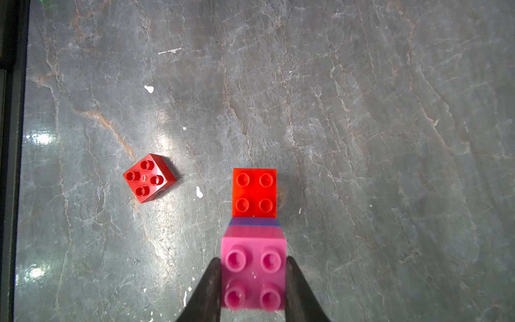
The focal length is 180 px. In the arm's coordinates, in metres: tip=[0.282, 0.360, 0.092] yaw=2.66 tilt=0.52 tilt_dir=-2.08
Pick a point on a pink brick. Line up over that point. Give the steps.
Pink brick: at (253, 245)
Spot straight below the gripper: (253, 263)
Offset right in the picture ≈ -0.001 m
Offset up in the picture ≈ 0.012 m
Picture right, in the arm's axes = (cos(yaw), sin(yaw)) = (cos(2.66), sin(2.66)) = (-0.886, 0.463)
Picture up, in the arm's axes = (-sin(yaw), cos(yaw)) = (-0.463, -0.886)
Move = offset right × picture right + offset up × picture up = -0.001 × (-0.886, 0.463) + 0.012 × (-0.463, -0.886) = (-0.005, -0.011) m
New position = tip + move = (0.282, 0.360) + (-0.005, -0.011) = (0.277, 0.349) m
Length of the move = √((-0.005)² + (-0.011)²) = 0.012 m
Lined up before the move (within 0.02 m)? 0.012 < 0.02, so yes
